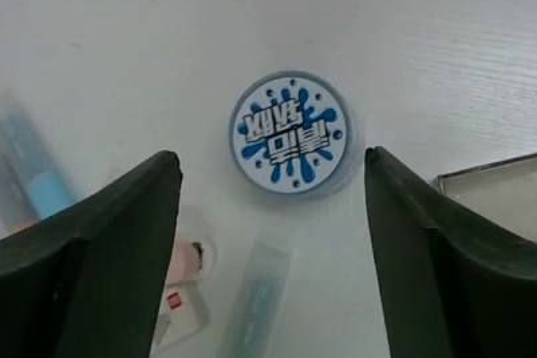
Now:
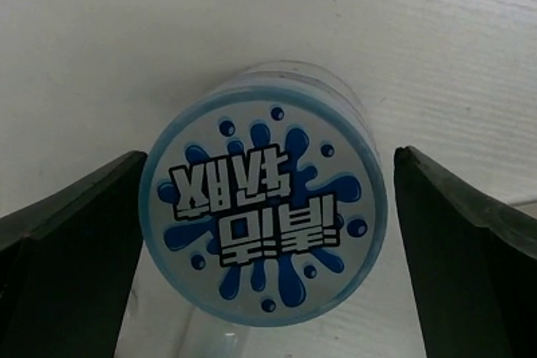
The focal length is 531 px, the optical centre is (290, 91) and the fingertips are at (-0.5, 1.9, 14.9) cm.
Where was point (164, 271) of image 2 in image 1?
[242, 171]
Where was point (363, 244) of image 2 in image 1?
[341, 143]
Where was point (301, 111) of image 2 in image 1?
[304, 80]
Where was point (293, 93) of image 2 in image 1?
[301, 72]
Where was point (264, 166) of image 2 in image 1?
[288, 109]
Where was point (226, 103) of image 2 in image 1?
[269, 81]
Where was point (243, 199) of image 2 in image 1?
[279, 127]
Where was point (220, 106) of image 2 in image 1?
[266, 82]
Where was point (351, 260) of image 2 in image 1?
[336, 152]
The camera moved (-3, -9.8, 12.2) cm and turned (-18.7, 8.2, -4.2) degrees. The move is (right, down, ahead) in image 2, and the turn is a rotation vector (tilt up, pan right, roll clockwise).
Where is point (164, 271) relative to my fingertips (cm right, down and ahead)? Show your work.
Match in image 1: (242, 171)
Lens distortion: small
Without the rotation = (242, 171) rotated by (18.7, -8.2, 4.2) degrees = (163, -11)
Shift in y = -11 - 271 = -282 px
Pixels from centre = -11 - 91 = -102 px
Depth = (focal length * move down - pixels from centre * move ahead) / shift = (531 * (-9.8) - (-102) * 12.2) / (-282) = (-5203.8 - (-1244.4)) / (-282) = -3959.4 / (-282) = 14.0 cm
Right of the camera = (x - centre x) * depth / focal length = (164 - 290) * 14.0 / 531 = -3.3 cm
Down from the camera = (y - centre y) * depth / focal length = (271 - 91) * 14.0 / 531 = 4.7 cm
Offset = (right, down, depth) - fingertips = (-3.3, 4.7, 14.0) - (-0.5, 1.9, 14.9) = (-2.8, 2.8, -0.9) cm
Between the fingers? maybe
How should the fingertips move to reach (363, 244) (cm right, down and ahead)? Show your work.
Match in image 1: (341, 143)
Lens distortion: small
Without the rotation = (341, 143) rotated by (18.7, -8.2, 4.2) degrees = (267, -32)
Shift in y = -32 - 244 = -276 px
Pixels from centre = -32 - 91 = -123 px
Depth = (focal length * move down - pixels from centre * move ahead) / shift = (531 * (-9.8) - (-123) * 12.2) / (-276) = (-5203.8 - (-1500.6)) / (-276) = -3703.2 / (-276) = 13.4 cm
Right of the camera = (x - centre x) * depth / focal length = (363 - 290) * 13.4 / 531 = 1.8 cm
Down from the camera = (y - centre y) * depth / focal length = (244 - 91) * 13.4 / 531 = 3.9 cm
Offset = (right, down, depth) - fingertips = (1.8, 3.9, 13.4) - (-0.5, 1.9, 14.9) = (2.3, 2.0, -1.5) cm
Between the fingers? maybe
